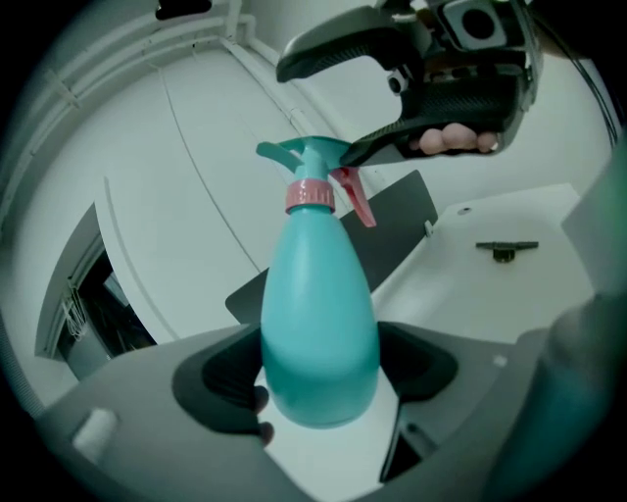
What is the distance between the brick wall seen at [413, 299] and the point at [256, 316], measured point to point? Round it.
I can't see the brick wall here.
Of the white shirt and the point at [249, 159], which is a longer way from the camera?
I'd need a view that shows the white shirt, and this one doesn't.
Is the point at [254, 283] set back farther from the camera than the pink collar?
yep
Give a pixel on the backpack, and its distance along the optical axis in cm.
I don't see a backpack.
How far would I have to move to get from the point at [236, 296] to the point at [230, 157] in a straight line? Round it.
57 cm
